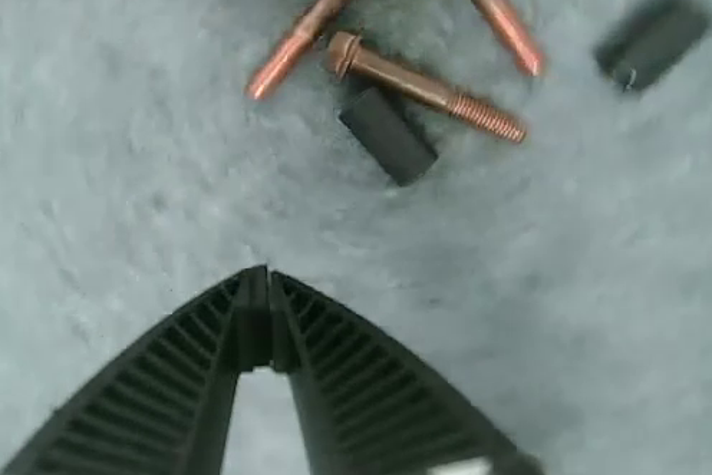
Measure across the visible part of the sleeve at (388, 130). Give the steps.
Physical span ≈ 1.8 cm
Edge pixels: (366, 151), (405, 116)
Apparent span = √((405 − 366)² + (151 − 116)²) = 52 px
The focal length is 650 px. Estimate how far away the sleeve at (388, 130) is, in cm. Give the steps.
Depth = focal length × physical span / apparent span = 650 × 1.8 / 52 = 22.5 cm
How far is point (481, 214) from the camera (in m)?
0.23
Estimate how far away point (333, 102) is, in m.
0.24
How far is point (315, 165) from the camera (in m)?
0.24
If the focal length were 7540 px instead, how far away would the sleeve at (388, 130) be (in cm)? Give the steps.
Depth = focal length × physical span / apparent span = 7540 × 1.8 / 52 = 261.0 cm
